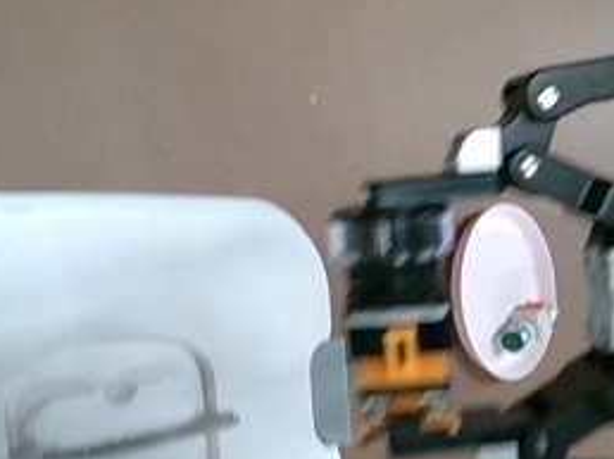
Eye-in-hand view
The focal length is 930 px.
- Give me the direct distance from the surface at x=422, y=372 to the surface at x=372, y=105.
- approximately 60.7 cm
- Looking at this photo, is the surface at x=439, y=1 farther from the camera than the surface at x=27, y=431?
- yes
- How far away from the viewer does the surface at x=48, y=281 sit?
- approximately 43.0 cm
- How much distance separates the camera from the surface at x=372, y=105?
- approximately 85.8 cm
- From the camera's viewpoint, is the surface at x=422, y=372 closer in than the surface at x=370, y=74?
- yes
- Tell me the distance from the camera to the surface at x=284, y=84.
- approximately 77.8 cm
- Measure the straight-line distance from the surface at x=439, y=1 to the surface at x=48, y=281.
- approximately 63.3 cm
